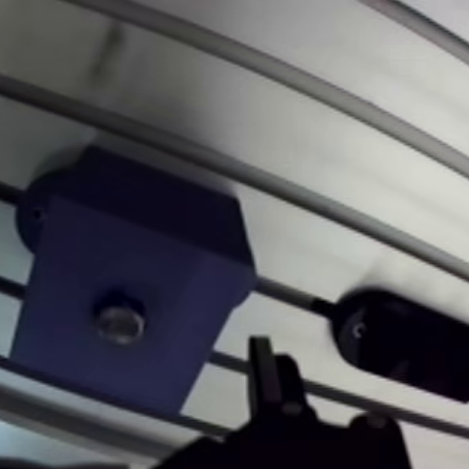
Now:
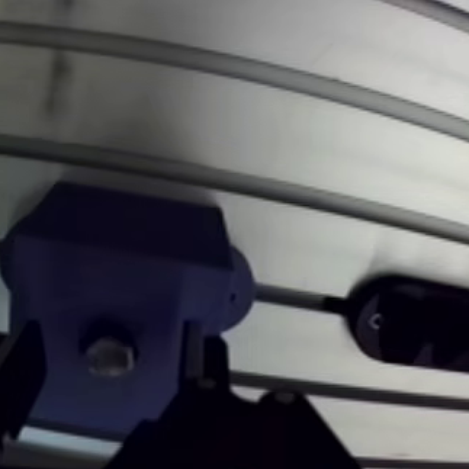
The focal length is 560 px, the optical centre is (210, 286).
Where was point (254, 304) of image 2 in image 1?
[251, 294]
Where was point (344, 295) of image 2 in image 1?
[334, 300]
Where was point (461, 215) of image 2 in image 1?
[454, 248]
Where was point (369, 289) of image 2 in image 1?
[358, 300]
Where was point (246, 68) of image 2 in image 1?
[288, 74]
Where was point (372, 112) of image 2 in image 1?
[395, 138]
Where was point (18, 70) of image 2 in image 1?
[72, 31]
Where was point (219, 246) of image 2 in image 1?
[239, 239]
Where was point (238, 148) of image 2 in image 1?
[266, 147]
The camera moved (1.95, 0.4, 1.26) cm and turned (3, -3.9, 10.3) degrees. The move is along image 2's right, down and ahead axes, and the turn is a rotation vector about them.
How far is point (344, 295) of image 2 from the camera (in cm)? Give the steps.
Same point in image 1: (334, 300)
Lens distortion: small
With the camera's turn undone = (334, 300) rotated by (-3, 3.9, -10.3) degrees = (378, 303)
Disparity in x = 378 - 344 = 34 px
Pixels from centre = 378 - 210 = 168 px
Depth = (focal length * move right - pixels from centre * move ahead) / disparity = (560 * 1.95 - 168 * 1.26) / 34 = (1092 - 211.68) / 34 = 880.32 / 34 = 25.9 cm
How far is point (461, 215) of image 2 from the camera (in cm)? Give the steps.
Same point in image 1: (454, 248)
Lens distortion: too large to triangulate
Estimated depth: about 25.2 cm
